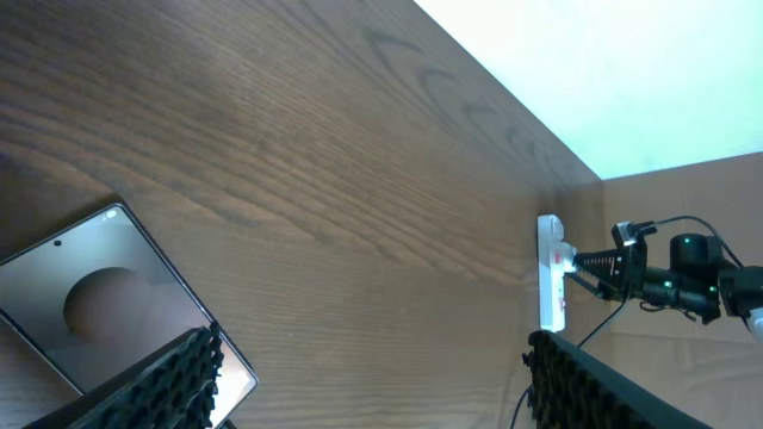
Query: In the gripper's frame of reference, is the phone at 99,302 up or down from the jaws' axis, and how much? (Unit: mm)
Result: 74 mm down.
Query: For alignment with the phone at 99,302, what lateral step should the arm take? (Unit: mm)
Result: 168 mm to the left.
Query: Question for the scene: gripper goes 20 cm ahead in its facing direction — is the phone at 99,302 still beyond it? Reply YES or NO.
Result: NO.
